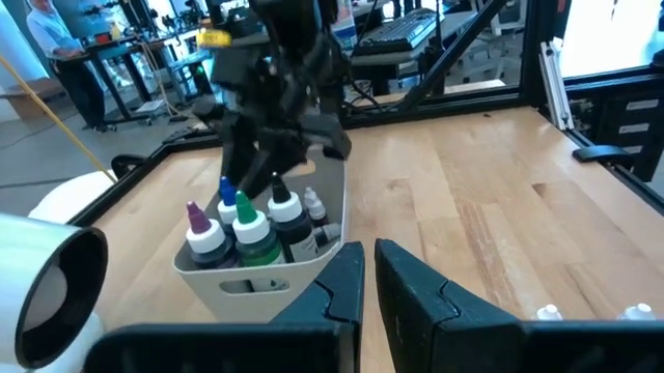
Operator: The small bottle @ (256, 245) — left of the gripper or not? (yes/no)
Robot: Yes.
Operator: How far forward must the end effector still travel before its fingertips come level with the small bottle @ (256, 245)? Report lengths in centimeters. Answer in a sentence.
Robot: Projected onto the approach axis, the distance from the fingertips to the small bottle @ (256, 245) comes to 14.2 cm.
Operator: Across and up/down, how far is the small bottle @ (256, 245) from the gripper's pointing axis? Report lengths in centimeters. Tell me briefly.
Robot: Shift 7.3 cm to the left and 7.8 cm down.
